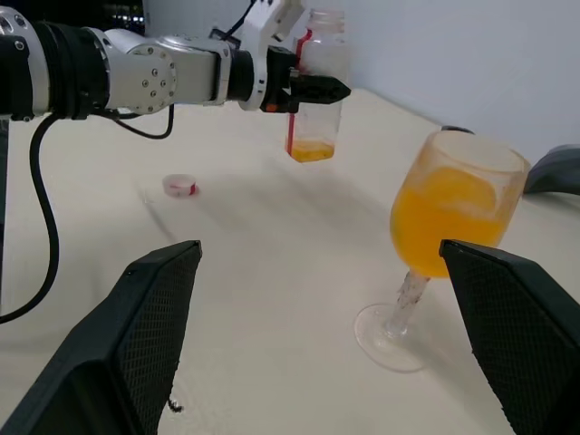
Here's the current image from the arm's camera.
Is the camera more than 50 centimetres away from pixel 416,365? (Y/N)
=> N.
Please tell me the depth of the red label strip at 291,134 as seen from the camera.
=> 41.5 centimetres.
What's the length of the vector from the red label strip at 291,134 to pixel 352,384?
=> 27.1 centimetres.
Depth of pixel 72,352 from the viewer?
=> 5.7 centimetres.
